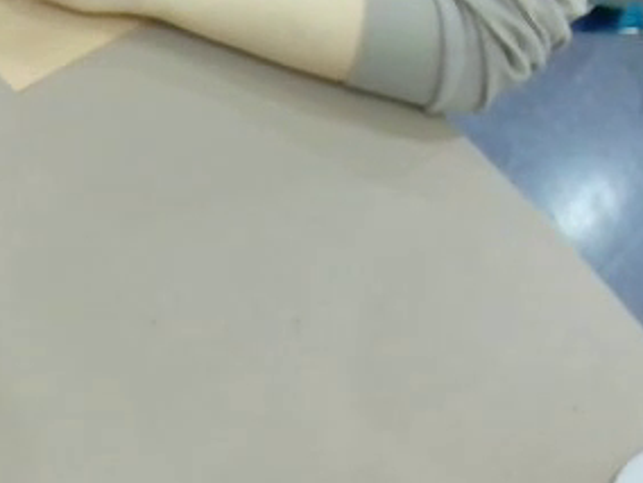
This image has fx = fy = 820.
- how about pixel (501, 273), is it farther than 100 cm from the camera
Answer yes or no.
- No.
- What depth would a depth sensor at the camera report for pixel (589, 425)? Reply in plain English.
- Roughly 53.3 cm.
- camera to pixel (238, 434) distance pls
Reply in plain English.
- I'd say 46.5 cm.
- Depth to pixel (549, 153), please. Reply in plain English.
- I'd estimate 189.1 cm.
